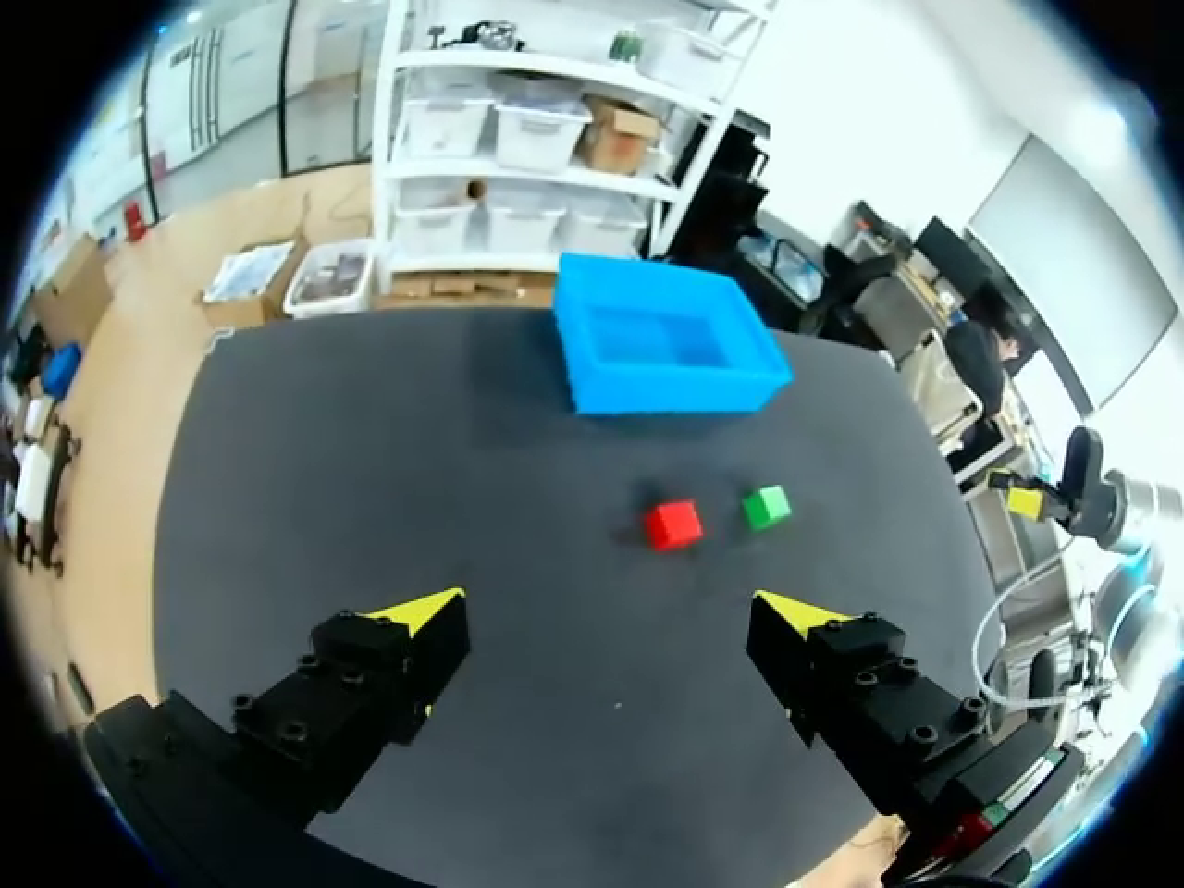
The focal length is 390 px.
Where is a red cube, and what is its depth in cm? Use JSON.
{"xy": [672, 526], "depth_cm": 29.3}
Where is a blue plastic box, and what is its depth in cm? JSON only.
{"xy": [659, 337], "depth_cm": 44.3}
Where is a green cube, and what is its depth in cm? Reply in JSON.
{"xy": [766, 507], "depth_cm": 33.2}
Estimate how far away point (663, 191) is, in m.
1.207
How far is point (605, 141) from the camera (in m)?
0.998
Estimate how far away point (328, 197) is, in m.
1.548
